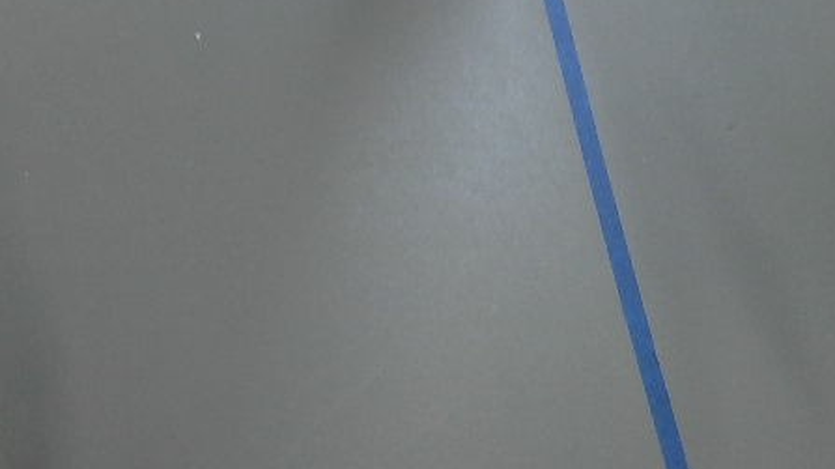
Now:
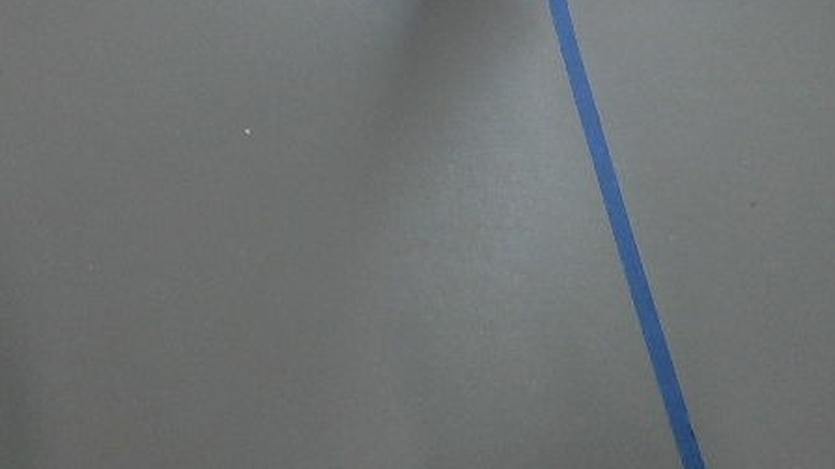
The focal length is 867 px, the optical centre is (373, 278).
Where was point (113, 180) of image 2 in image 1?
[50, 81]
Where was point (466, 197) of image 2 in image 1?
[429, 111]
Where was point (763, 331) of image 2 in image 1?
[734, 259]
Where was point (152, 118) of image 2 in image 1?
[94, 17]
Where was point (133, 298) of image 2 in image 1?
[70, 206]
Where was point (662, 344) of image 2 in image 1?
[629, 269]
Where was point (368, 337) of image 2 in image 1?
[321, 254]
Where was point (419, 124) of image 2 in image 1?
[381, 33]
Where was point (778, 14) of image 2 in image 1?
out of view
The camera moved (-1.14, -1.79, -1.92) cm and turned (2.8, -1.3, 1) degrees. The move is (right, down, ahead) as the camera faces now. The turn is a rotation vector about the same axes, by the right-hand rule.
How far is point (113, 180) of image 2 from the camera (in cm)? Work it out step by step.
Match in image 1: (50, 81)
Lens distortion: small
Without the rotation = (50, 81) rotated by (-2.8, 1.3, -1) degrees = (72, 132)
Disparity in y = 132 - 180 = -48 px
Pixels from centre = 132 - 278 = -146 px
Depth = (focal length * move down - pixels from centre * move ahead) / disparity = (867 * (-1.79) - (-146) * (-1.92)) / (-48) = (-1551.93 - 280.32) / (-48) = -1832.25 / (-48) = 38.2 cm
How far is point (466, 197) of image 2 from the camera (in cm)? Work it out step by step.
Match in image 1: (429, 111)
Lens distortion: small
Without the rotation = (429, 111) rotated by (-2.8, 1.3, -1) degrees = (446, 153)
Disparity in y = 153 - 197 = -44 px
Pixels from centre = 153 - 278 = -125 px
Depth = (focal length * move down - pixels from centre * move ahead) / disparity = (867 * (-1.79) - (-125) * (-1.92)) / (-44) = (-1551.93 - 240) / (-44) = -1791.93 / (-44) = 40.7 cm
